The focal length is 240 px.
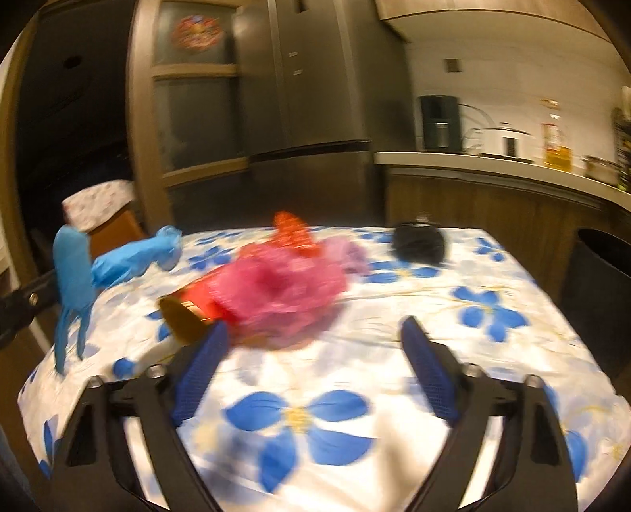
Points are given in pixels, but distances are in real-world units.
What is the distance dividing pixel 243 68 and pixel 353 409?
1467mm

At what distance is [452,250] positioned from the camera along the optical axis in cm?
39.6

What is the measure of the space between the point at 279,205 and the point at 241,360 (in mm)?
1073

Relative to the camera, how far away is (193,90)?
96.3cm

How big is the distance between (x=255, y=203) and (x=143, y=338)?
3.956ft

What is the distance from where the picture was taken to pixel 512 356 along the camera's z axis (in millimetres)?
151

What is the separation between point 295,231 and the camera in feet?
1.11

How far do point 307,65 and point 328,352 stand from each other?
1031 millimetres

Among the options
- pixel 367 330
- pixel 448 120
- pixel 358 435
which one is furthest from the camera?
pixel 448 120

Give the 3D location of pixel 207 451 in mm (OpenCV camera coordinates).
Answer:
(-71, 130, 112)

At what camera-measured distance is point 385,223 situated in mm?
1019

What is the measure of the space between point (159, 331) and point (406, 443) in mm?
259

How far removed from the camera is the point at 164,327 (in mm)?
230

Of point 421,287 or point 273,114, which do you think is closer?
point 421,287

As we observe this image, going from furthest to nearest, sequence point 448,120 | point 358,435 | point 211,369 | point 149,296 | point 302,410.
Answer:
1. point 448,120
2. point 149,296
3. point 302,410
4. point 358,435
5. point 211,369

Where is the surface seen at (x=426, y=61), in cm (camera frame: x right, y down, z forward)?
(64.5, -112.6, 97.1)

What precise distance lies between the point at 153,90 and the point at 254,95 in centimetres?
52.7

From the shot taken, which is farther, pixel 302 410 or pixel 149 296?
pixel 149 296

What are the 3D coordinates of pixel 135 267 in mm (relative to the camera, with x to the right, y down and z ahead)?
(-114, 7, 125)

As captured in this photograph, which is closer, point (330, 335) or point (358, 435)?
point (358, 435)

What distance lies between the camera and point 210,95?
3.448 ft

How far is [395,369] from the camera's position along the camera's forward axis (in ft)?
0.57

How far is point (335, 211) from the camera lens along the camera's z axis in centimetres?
99.4
